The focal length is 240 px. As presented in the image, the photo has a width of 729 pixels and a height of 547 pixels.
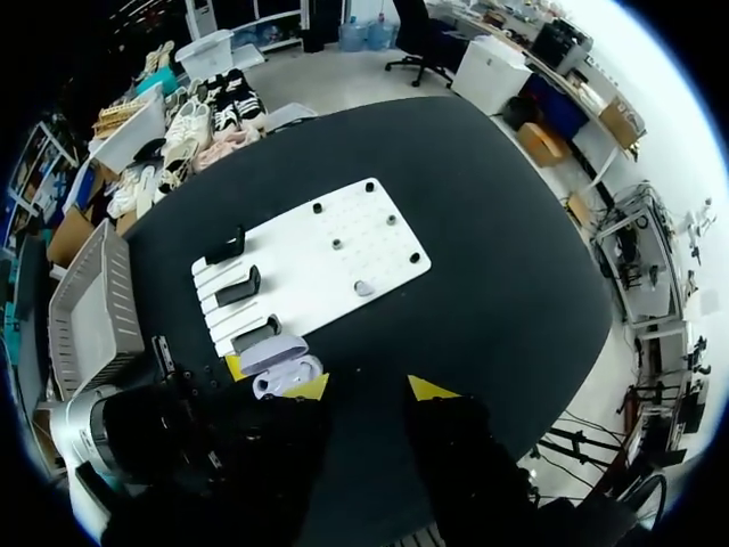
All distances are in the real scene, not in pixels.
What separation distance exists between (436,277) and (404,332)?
0.085 meters

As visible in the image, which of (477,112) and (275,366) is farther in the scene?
(477,112)

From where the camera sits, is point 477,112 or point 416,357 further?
point 477,112

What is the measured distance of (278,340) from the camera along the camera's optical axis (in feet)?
0.463

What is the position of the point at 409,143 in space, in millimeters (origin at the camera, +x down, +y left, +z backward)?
(-255, -71, -369)

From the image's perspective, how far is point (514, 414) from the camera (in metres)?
0.278

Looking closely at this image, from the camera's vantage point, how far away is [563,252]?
0.356 metres

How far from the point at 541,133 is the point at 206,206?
232.0 cm

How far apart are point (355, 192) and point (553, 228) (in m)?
0.386

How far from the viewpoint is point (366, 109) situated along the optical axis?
385 millimetres

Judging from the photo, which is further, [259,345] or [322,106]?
[322,106]

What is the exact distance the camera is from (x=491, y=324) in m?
0.306

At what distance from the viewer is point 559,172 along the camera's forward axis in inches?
59.14

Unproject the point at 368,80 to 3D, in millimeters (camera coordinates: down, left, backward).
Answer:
(-1815, 9, -1541)

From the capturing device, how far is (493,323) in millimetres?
306

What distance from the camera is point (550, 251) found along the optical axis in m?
0.351

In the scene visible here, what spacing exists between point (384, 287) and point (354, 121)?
1.059 feet

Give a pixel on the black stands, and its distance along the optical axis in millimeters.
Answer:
(237, 286), 252 millimeters
